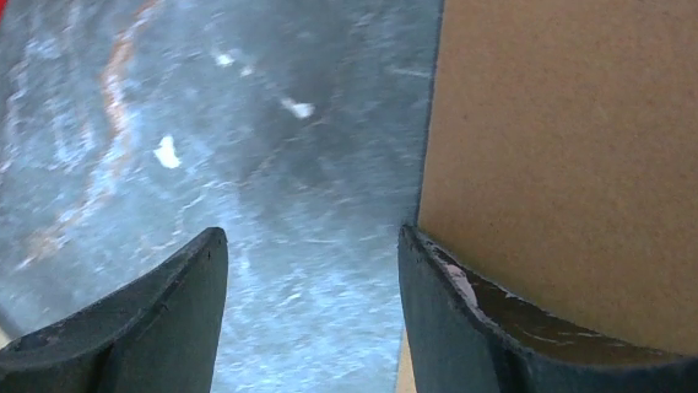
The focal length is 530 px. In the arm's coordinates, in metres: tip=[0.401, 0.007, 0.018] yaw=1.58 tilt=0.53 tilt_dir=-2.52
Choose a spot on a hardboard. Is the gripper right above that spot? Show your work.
Hardboard: pixel (626, 188)
Spot straight below the gripper: (321, 221)
Offset right in the picture: about 0.075 m
Offset up in the picture: about 0.025 m
Picture right, in the arm's axes = (cos(yaw), sin(yaw)) = (cos(1.58), sin(1.58)) = (-0.009, 1.000)
Picture up, in the arm's axes = (-sin(yaw), cos(yaw)) = (-1.000, -0.009)
Move = offset right * picture right + offset up * picture up = 0.075 * (-0.009, 1.000) + 0.025 * (-1.000, -0.009) = (-0.026, 0.075) m
Target = tip + move = (0.401, 0.007) + (-0.026, 0.075) = (0.375, 0.082) m
Length of the move = sqrt((-0.026)^2 + 0.075^2) = 0.079 m
Lined up (within 0.02 m)? 0.079 >= 0.02, so no
